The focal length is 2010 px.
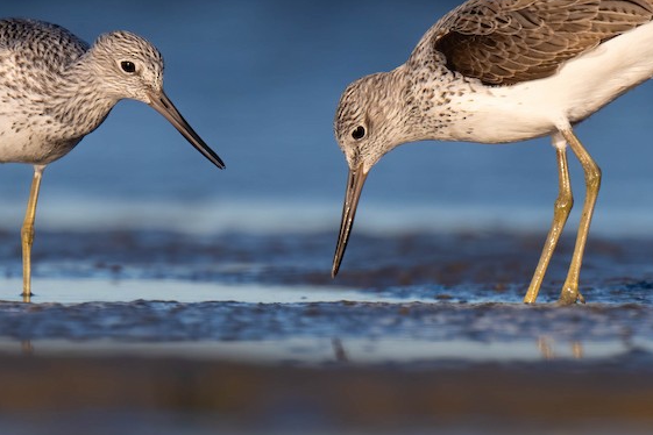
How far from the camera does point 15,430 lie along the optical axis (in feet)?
22.5

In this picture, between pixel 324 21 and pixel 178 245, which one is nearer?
pixel 178 245

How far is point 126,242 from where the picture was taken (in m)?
12.2

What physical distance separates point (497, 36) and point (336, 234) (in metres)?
2.21

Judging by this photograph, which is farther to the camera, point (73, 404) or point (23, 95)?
point (23, 95)

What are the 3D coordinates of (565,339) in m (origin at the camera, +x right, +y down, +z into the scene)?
(1.00, 0.51, 8.44)

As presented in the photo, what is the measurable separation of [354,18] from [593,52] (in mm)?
9886

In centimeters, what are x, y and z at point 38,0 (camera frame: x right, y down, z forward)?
(-307, -231, 2135)

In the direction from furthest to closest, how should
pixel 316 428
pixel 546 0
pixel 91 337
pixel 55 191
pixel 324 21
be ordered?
pixel 324 21
pixel 55 191
pixel 546 0
pixel 91 337
pixel 316 428

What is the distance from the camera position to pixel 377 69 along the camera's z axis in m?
18.0

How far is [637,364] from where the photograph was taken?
7803 mm

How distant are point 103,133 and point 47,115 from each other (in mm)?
4974

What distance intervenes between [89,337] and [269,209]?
204 inches

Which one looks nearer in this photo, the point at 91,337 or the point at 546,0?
the point at 91,337

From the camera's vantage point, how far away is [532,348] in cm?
820

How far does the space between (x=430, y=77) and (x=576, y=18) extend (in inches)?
35.2

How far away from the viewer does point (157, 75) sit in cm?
1122

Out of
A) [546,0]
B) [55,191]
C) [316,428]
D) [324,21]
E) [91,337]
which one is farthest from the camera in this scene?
[324,21]

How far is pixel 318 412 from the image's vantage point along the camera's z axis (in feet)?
23.5

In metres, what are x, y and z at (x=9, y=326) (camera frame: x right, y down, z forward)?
(-1.34, 0.46, 8.55)

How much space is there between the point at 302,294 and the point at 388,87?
1.44 metres

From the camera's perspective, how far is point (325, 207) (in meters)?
13.5

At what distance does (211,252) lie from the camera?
39.1ft
